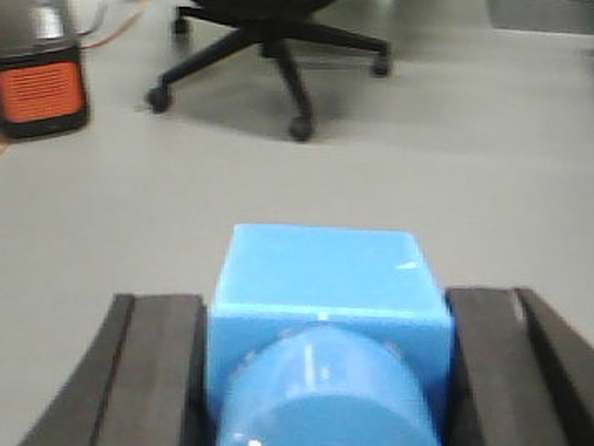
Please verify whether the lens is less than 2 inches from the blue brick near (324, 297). No
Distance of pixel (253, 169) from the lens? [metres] 1.880
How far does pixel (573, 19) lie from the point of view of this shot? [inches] 92.2
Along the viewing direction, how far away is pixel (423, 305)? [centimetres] 10.4
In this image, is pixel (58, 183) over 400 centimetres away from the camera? No
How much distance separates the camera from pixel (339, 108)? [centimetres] 207.2
